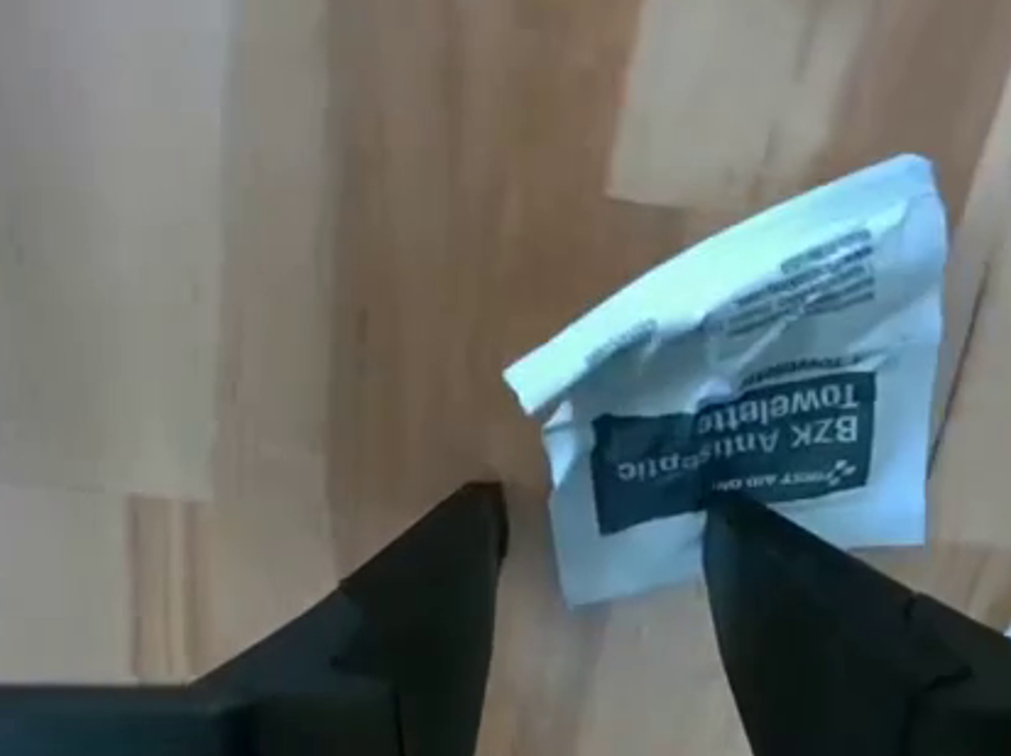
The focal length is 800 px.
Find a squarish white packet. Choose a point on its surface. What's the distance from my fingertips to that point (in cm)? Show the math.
Where the fingertips would meet: at (612, 536), depth: about 11.0 cm
Squarish white packet: at (738, 382), depth: about 8.9 cm
Ahead = object depth - fingertip depth = 8.9 - 11.0 = -2.1 cm
Right of the fingertips: about 1.2 cm
Down from the fingertips: about -2.1 cm
Straight-line distance = sqrt(ahead^2 + right^2 + down^2) = sqrt((-2.1)^2 + 1.2^2 + (-2.1)^2) = 3.2 cm
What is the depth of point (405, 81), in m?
0.074
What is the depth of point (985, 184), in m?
0.081
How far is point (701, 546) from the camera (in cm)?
10.0
